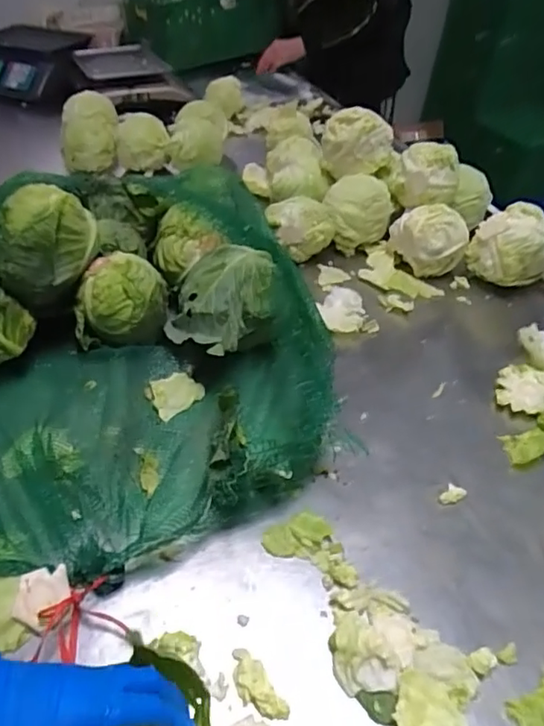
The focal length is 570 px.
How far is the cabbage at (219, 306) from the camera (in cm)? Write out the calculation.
Endpoints: (222, 245), (222, 355)
Real size ≈ 15.9 cm
Size in pixels = 355 − 245 = 110 px
Distance = focal length × real size / size in pixels = 570 × 15.9 / 110 = 82.4 cm
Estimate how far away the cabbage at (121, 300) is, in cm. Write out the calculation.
Endpoints: (119, 251), (119, 346)
Real size ≈ 14.4 cm
Size in pixels = 346 − 251 = 95 px
Distance = focal length × real size / size in pixels = 570 × 14.4 / 95 = 86.4 cm
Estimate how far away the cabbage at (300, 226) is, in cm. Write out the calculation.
Endpoints: (275, 202), (306, 261)
Real size ≈ 12.4 cm
Size in pixels = √((306 − 275)² + (261 − 202)²) = 67 px
Distance = focal length × real size / size in pixels = 570 × 12.4 / 67 = 105.5 cm
